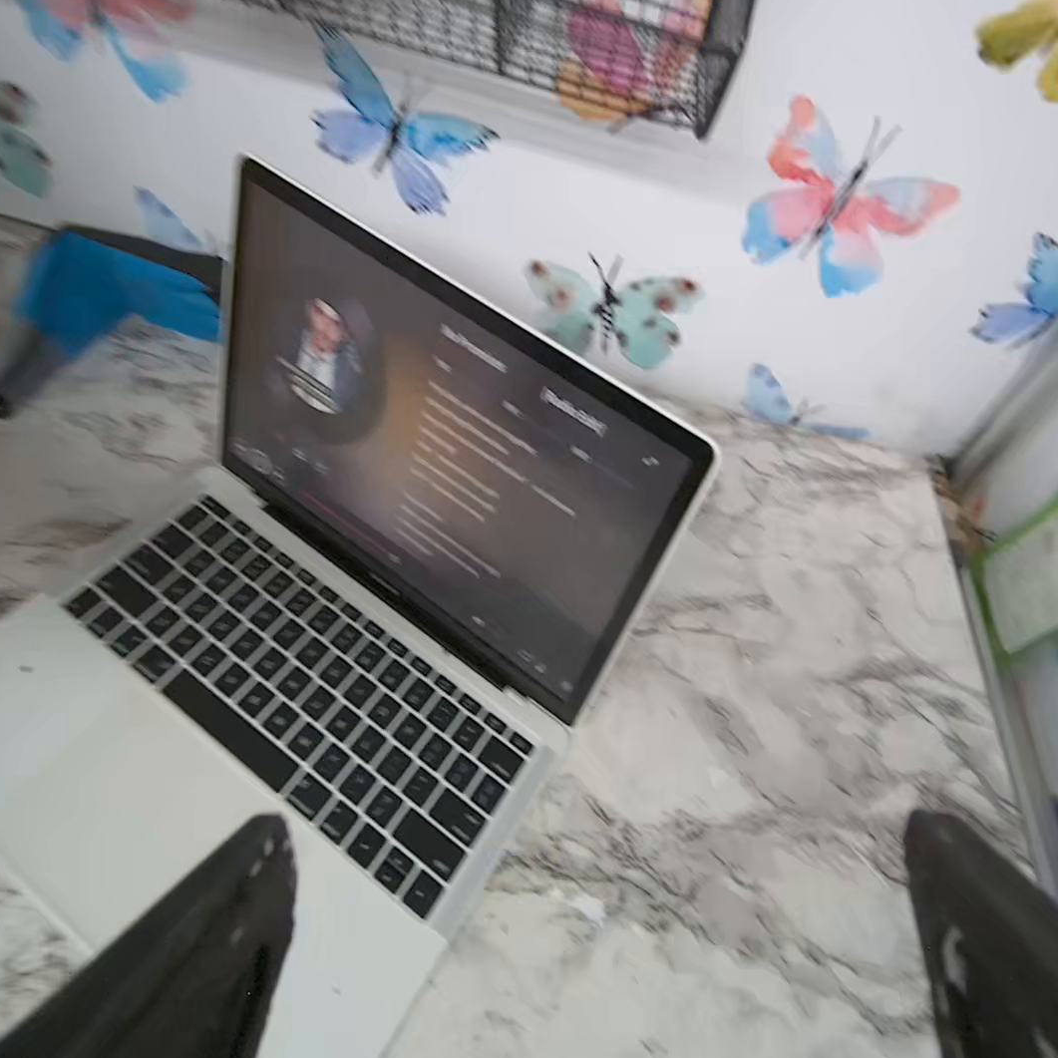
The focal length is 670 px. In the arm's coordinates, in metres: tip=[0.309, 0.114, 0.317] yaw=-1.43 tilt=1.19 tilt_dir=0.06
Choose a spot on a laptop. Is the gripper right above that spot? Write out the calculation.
Laptop: at (330, 649)
Going straight down, the gripper lands at: (457, 1030)
Offset right in the picture ~ -0.101 m
Offset up in the picture ~ 0.171 m
Picture right, in the arm's axes = (cos(yaw), sin(yaw)) = (cos(-1.43), sin(-1.43)) = (0.140, -0.990)
Picture up, in the arm's axes = (-sin(yaw), cos(yaw)) = (0.990, 0.140)
Move = offset right * picture right + offset up * picture up = -0.101 * (0.140, -0.990) + 0.171 * (0.990, 0.140) = (0.155, 0.124) m
Goal = tip + move = (0.309, 0.114) + (0.155, 0.124) = (0.464, 0.238) m
Distance to move = sqrt(0.155**2 + 0.124**2) = 0.198 m
Lined up (within 0.02 m)? 0.198 >= 0.02, so no
